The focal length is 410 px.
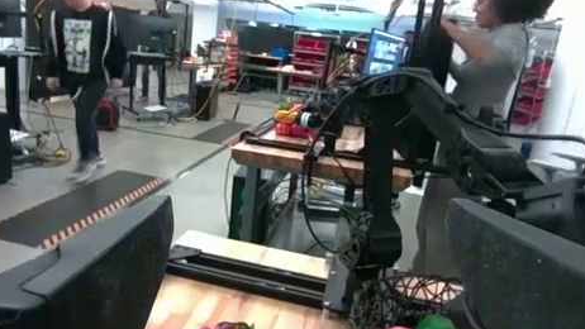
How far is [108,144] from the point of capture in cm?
460.7

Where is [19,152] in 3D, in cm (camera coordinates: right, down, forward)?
(-256.1, -11.3, 374.2)

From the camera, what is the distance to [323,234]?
2676mm

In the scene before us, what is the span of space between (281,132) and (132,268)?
2049 millimetres

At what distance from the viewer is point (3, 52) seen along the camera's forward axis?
138.76 inches

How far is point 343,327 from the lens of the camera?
2.290ft

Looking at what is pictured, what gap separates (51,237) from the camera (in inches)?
100.26

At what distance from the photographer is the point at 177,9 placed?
18.051 ft

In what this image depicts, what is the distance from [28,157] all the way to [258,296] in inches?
150.82

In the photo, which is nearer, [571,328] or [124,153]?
[571,328]

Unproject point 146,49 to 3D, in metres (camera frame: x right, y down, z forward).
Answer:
(-2.014, -1.577, 5.504)

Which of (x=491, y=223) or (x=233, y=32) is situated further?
(x=233, y=32)

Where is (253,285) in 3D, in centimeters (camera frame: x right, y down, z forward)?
(-7.2, 22.2, 76.4)

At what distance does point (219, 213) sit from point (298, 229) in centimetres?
73.8

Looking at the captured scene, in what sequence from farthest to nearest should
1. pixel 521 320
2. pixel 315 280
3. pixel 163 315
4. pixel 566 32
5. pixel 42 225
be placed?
1. pixel 566 32
2. pixel 42 225
3. pixel 315 280
4. pixel 163 315
5. pixel 521 320

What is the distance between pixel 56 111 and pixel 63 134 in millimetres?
973

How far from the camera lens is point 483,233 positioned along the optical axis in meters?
0.092

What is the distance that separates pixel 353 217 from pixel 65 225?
8.521 ft

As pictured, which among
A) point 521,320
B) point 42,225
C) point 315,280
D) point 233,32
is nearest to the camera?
point 521,320

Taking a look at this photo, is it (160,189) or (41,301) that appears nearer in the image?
(41,301)

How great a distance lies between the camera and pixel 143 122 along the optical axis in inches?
227.97

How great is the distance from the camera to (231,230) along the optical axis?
96.15 inches

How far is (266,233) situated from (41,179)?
2199mm
